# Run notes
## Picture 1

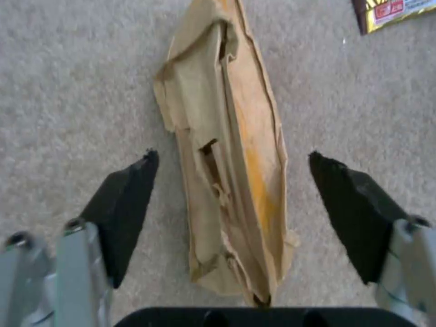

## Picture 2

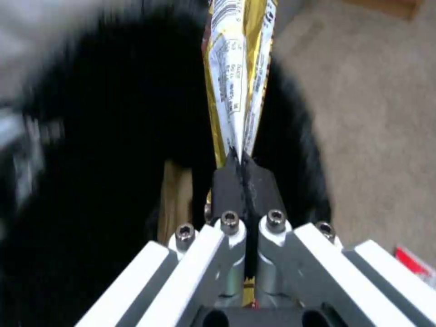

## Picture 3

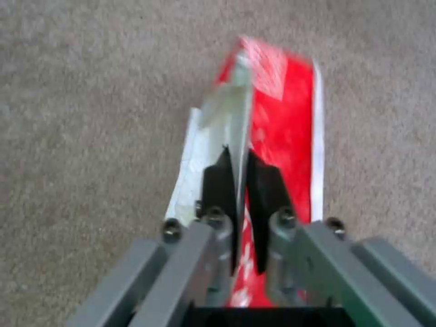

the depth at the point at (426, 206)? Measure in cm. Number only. 20.7
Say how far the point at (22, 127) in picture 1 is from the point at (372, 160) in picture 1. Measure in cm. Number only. 31.6
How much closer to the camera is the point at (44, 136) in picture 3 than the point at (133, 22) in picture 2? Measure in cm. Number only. 6.4
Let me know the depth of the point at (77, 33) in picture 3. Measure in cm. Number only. 16.6
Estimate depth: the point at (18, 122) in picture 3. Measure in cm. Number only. 14.5
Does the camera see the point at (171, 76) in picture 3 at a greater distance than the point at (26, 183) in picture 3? Yes
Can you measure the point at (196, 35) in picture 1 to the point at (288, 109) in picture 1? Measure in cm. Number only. 10.9
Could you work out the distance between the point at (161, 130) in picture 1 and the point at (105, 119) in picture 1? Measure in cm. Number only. 4.6
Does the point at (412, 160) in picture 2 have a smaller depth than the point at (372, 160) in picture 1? No
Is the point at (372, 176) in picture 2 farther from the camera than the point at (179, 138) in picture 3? Yes
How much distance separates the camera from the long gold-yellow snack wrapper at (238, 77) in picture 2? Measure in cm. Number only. 13.3
